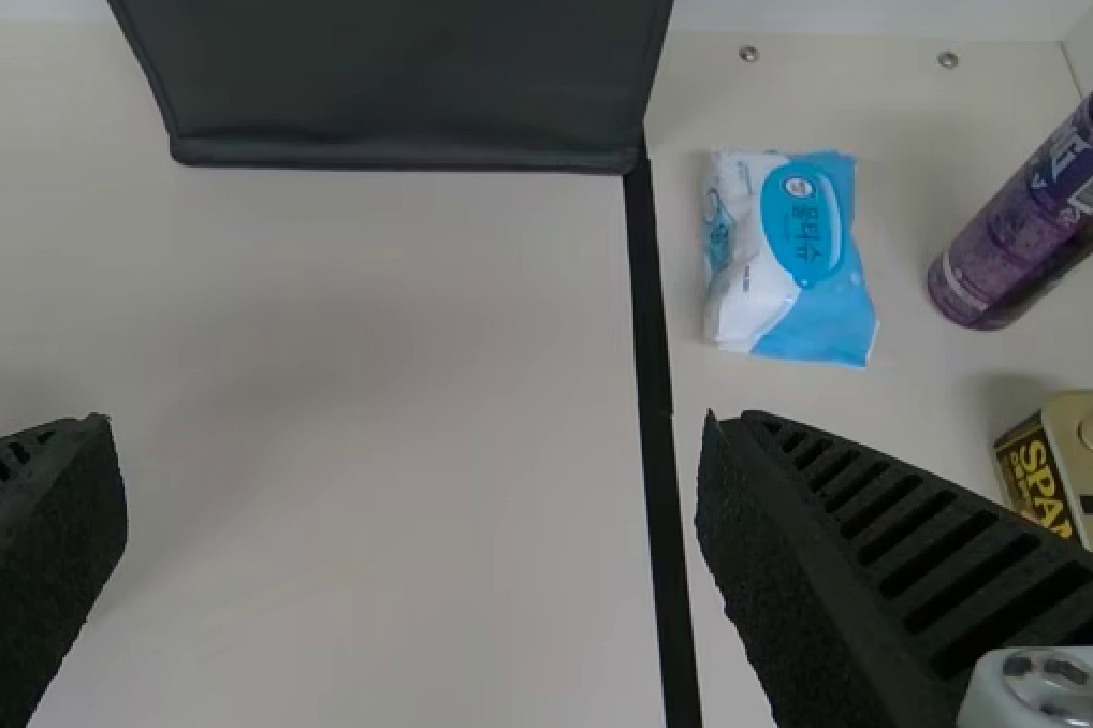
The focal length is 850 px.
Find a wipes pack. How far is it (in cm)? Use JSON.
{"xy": [787, 286], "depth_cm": 44.7}
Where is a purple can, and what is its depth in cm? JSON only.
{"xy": [1083, 190], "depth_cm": 38.9}
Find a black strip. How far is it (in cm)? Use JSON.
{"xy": [645, 256], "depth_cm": 51.4}
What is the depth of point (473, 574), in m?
0.431
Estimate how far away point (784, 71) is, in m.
0.582
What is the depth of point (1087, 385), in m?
0.487
